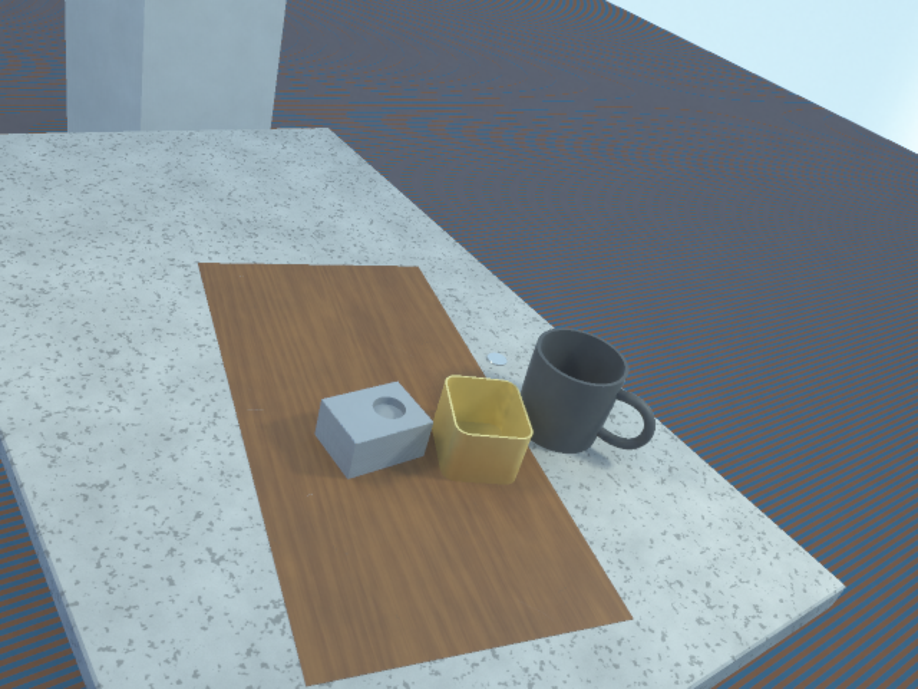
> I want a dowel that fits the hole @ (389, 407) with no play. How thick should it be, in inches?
1
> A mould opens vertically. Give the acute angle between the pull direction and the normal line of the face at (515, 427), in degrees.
90
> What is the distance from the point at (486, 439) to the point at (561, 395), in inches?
3
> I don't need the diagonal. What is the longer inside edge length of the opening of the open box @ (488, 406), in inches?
3
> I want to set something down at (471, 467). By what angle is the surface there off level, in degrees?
90
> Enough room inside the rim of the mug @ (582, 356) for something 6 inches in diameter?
nope
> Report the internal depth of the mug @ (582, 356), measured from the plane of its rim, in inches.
3
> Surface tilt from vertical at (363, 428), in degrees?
90
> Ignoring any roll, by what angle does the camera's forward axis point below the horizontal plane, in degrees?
33
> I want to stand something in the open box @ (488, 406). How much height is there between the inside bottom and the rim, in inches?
2
